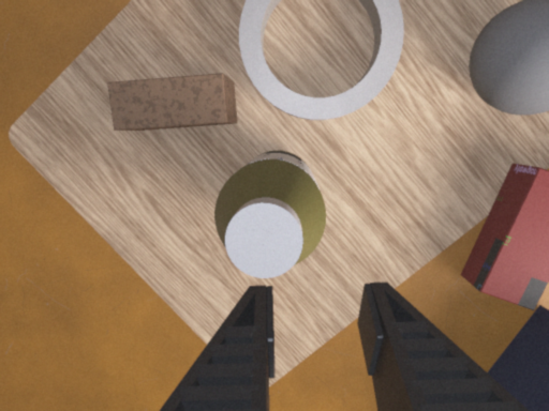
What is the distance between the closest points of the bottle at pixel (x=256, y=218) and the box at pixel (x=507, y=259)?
~12.2 cm

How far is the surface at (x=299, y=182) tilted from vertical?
~26°

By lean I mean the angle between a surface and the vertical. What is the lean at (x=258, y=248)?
~90°

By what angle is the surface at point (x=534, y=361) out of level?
~90°

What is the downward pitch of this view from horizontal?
~79°

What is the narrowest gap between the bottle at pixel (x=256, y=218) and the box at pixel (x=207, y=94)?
~2.7 cm

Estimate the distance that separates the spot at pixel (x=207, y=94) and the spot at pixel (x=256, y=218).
~11.8 cm

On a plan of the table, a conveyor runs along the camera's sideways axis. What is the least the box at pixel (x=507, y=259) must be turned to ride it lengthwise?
~71°

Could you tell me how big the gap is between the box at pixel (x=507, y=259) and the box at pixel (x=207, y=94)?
~19.2 cm

